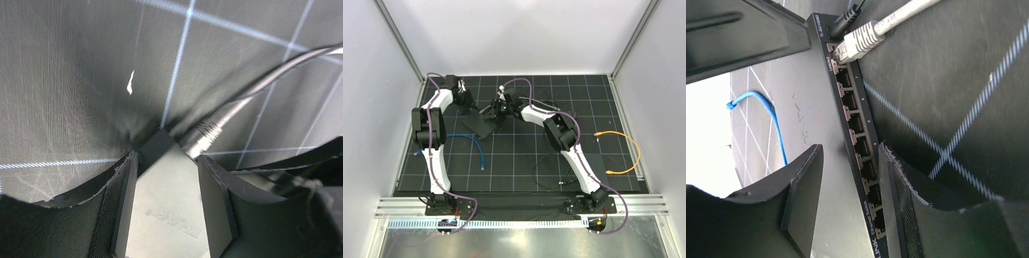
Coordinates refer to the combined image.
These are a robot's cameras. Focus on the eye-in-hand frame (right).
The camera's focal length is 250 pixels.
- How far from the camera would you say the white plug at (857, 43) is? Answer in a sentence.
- The white plug at (857, 43) sits about 5.2 in away.
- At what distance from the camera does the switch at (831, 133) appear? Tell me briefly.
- Somewhere near 5.7 in.
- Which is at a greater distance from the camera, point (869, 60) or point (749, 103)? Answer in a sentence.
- Point (749, 103) is farther.
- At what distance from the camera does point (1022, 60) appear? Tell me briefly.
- Roughly 3.3 in.
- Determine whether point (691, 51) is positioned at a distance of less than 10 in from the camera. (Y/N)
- Y
